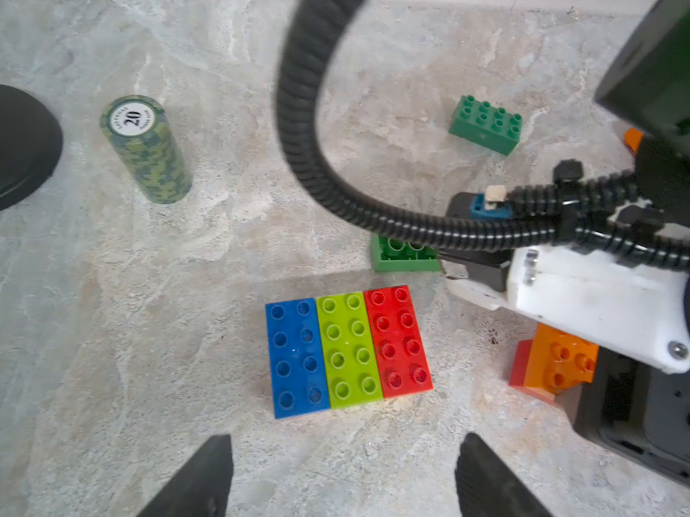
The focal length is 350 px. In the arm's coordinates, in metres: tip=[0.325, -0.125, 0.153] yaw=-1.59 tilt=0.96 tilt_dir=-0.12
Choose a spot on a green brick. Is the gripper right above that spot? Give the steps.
Green brick: at (346, 335)
Spot straight below the gripper: (313, 442)
Gap right in the picture: about 0.015 m
Gap up in the picture: about 0.053 m
Picture right, in the arm's axes = (cos(yaw), sin(yaw)) = (cos(-1.59), sin(-1.59)) = (-0.019, -1.000)
Picture up, in the arm's axes = (-sin(yaw), cos(yaw)) = (1.000, -0.019)
Move = gap right * picture right + gap up * picture up = 0.015 * (-0.019, -1.000) + 0.053 * (1.000, -0.019) = (0.053, -0.016) m
Goal = tip + move = (0.325, -0.125) + (0.053, -0.016) = (0.378, -0.141) m
Length of the move = sqrt(0.053^2 + (-0.016)^2) = 0.055 m
Lined up (within 0.02 m)? 0.055 >= 0.02, so no
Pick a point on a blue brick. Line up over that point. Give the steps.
Blue brick: at (294, 351)
Spot straight below the gripper: (313, 442)
Gap right in the picture: about -0.016 m
Gap up in the picture: about 0.044 m
Picture right, in the arm's axes = (cos(yaw), sin(yaw)) = (cos(-1.59), sin(-1.59)) = (-0.019, -1.000)
Picture up, in the arm's axes = (-sin(yaw), cos(yaw)) = (1.000, -0.019)
Move = gap right * picture right + gap up * picture up = -0.016 * (-0.019, -1.000) + 0.044 * (1.000, -0.019) = (0.044, 0.015) m
Goal = tip + move = (0.325, -0.125) + (0.044, 0.015) = (0.369, -0.110) m
Length of the move = sqrt(0.044^2 + 0.015^2) = 0.046 m
Lined up to begin with (within 0.02 m)? 0.046 >= 0.02, so no
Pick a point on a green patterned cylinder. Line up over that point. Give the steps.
Green patterned cylinder: at (135, 122)
Spot straight below the gripper: (313, 442)
Gap right in the picture: about -0.124 m
Gap up in the picture: about 0.170 m
Picture right, in the arm's axes = (cos(yaw), sin(yaw)) = (cos(-1.59), sin(-1.59)) = (-0.019, -1.000)
Picture up, in the arm's axes = (-sin(yaw), cos(yaw)) = (1.000, -0.019)
Move = gap right * picture right + gap up * picture up = -0.124 * (-0.019, -1.000) + 0.170 * (1.000, -0.019) = (0.172, 0.121) m
Goal = tip + move = (0.325, -0.125) + (0.172, 0.121) = (0.497, -0.004) m
Length of the move = sqrt(0.172^2 + 0.121^2) = 0.210 m
Lined up to begin with (within 0.02 m)? 0.210 >= 0.02, so no
